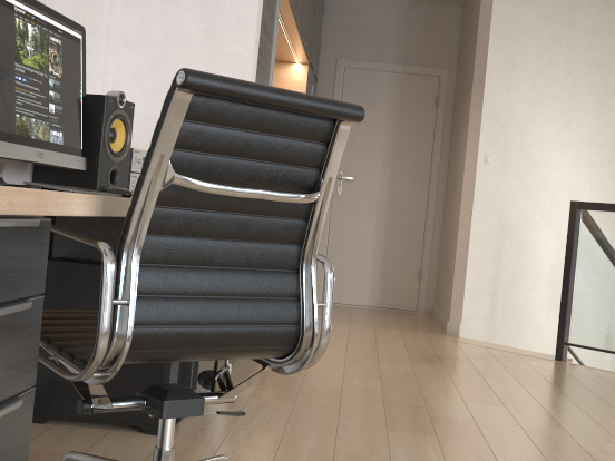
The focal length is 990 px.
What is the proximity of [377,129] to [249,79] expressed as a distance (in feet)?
15.2

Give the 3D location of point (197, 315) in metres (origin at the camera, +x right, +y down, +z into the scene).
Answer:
(-0.22, 0.17, 1.98)

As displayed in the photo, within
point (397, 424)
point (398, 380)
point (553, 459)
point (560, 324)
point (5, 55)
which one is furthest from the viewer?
point (560, 324)

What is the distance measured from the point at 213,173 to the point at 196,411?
1.75 ft

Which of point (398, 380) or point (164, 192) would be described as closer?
point (164, 192)

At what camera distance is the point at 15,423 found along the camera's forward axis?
1562mm

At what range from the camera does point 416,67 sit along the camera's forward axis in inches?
336

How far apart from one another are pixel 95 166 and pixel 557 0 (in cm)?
516

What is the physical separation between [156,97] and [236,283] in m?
2.14

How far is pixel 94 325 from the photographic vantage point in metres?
2.20

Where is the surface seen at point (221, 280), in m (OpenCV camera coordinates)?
(-0.18, 0.10, 2.02)

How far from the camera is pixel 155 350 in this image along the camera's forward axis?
6.36 feet

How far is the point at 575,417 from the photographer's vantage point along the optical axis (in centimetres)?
420

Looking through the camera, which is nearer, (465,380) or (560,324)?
(465,380)

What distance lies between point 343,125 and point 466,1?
21.4 feet

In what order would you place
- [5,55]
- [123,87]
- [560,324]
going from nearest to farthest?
[5,55]
[123,87]
[560,324]

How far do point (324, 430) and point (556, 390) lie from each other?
6.05 feet

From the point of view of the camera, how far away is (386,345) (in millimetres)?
6061

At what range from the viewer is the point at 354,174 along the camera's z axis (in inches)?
337

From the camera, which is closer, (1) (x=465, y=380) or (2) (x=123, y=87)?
(2) (x=123, y=87)

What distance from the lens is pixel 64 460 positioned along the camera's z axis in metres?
2.34

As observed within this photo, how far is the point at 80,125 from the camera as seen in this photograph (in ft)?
10.4

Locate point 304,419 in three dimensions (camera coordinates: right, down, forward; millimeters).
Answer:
(-9, 697, 3651)
